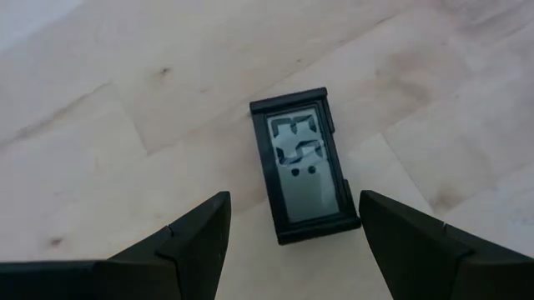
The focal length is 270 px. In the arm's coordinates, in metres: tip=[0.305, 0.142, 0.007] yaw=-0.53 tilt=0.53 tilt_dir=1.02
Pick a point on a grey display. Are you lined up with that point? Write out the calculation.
Grey display: pixel (297, 141)
Where the gripper would land: (293, 199)
Offset right in the image ~ 0.001 m
Offset up in the image ~ 0.025 m
Image right, in the arm's axes = (cos(yaw), sin(yaw)) = (cos(-0.53), sin(-0.53)) = (0.863, -0.506)
Image up, in the arm's axes = (-sin(yaw), cos(yaw)) = (0.506, 0.863)
Move = offset right * image right + offset up * image up = 0.001 * (0.863, -0.506) + 0.025 * (0.506, 0.863) = (0.014, 0.021) m
Goal = tip + move = (0.305, 0.142) + (0.014, 0.021) = (0.319, 0.163) m
Distance to move = sqrt(0.014**2 + 0.021**2) = 0.025 m
Lined up (within 0.02 m)? 0.025 >= 0.02, so no
